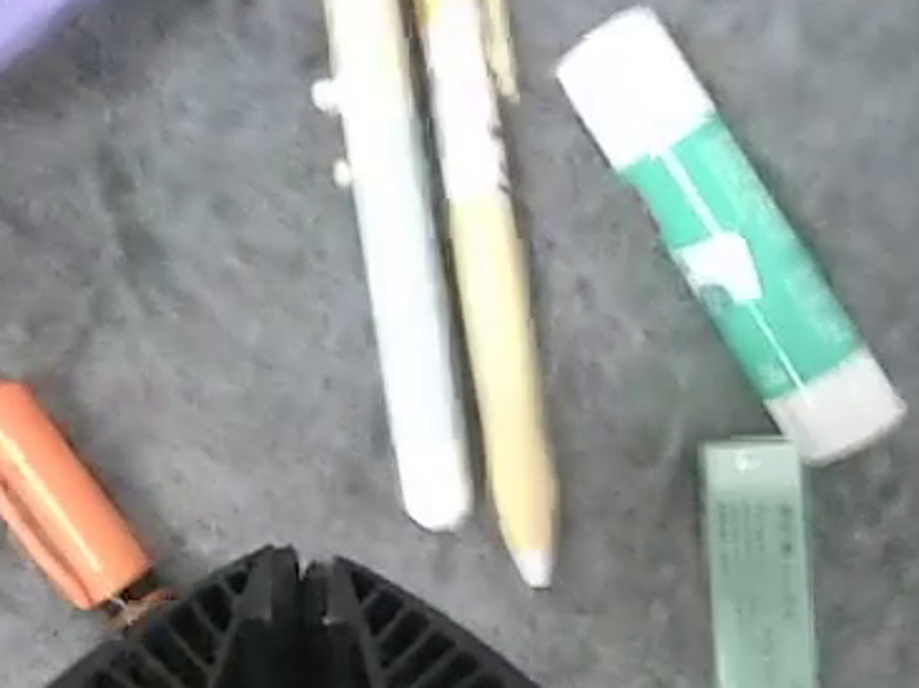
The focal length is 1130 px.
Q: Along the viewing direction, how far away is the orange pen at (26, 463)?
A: 19.0 centimeters
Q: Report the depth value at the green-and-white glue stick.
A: 19.4 centimeters
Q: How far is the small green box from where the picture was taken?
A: 19.8 centimeters
